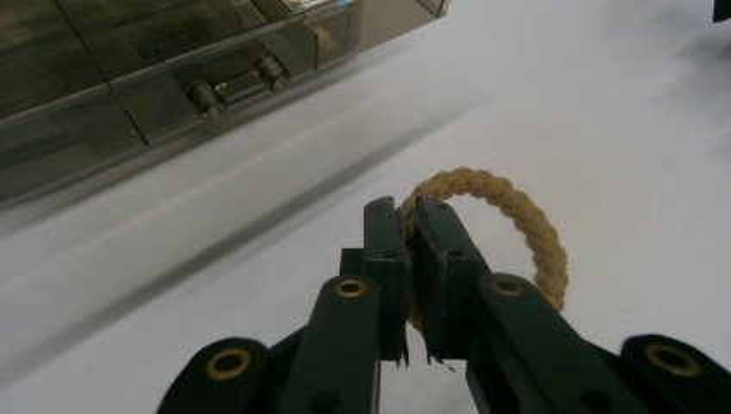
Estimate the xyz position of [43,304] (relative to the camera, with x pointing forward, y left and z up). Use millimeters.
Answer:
(166, 144, -43)

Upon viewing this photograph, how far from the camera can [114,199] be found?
0.638 ft

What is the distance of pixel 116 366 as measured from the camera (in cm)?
15.6

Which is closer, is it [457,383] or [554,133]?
[457,383]

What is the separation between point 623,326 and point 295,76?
19.6 centimetres

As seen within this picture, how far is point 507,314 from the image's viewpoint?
62mm

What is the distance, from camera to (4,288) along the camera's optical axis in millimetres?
168

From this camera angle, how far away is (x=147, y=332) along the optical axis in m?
0.164

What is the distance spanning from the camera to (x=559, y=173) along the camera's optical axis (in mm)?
232

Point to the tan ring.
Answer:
(516, 230)

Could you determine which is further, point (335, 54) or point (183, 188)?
point (183, 188)

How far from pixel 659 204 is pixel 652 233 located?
2.4 cm

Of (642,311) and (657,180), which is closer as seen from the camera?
(642,311)

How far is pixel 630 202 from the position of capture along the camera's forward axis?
0.225 m

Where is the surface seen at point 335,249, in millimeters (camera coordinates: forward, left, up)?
(192, 16, -21)

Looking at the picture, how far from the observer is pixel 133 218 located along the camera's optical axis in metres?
0.190

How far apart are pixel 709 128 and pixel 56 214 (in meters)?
0.414

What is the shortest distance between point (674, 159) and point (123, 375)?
1.103ft
